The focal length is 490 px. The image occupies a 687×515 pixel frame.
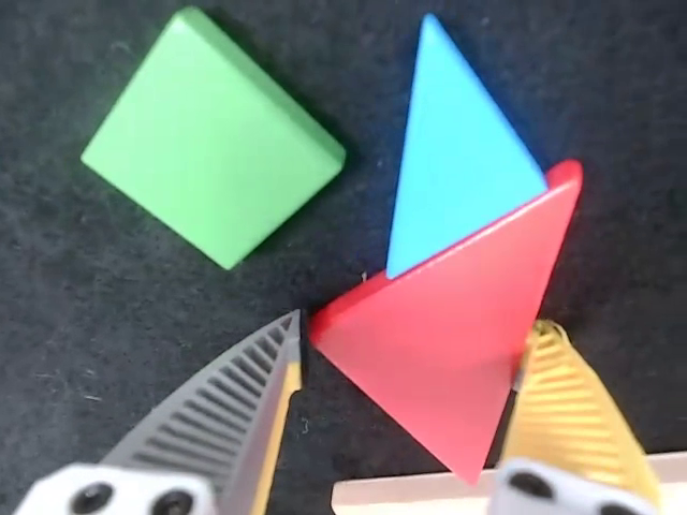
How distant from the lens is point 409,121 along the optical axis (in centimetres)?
7.9

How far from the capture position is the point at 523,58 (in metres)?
0.076

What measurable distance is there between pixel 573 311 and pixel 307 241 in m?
0.057

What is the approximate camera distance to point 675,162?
81 millimetres

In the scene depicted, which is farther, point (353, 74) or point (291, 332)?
point (291, 332)

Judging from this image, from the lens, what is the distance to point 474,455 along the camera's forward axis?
0.128 metres

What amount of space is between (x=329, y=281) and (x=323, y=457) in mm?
68

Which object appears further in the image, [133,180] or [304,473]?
[304,473]

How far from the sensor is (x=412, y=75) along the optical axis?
80 millimetres

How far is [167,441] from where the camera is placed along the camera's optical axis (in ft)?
0.275

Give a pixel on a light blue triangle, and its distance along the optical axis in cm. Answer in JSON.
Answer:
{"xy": [455, 150], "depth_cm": 8.0}

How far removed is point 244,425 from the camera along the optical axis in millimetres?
88

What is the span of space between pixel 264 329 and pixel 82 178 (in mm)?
50

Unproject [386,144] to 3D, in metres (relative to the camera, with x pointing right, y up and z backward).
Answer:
(0.010, 0.019, -0.087)

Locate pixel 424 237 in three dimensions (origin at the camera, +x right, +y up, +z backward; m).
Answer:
(0.017, 0.003, -0.090)

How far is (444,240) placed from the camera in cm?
9.0

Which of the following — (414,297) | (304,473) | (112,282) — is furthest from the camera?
(304,473)

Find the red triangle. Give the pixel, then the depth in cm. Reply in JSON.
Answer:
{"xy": [440, 310], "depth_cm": 10.0}

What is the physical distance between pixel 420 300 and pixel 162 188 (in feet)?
0.179
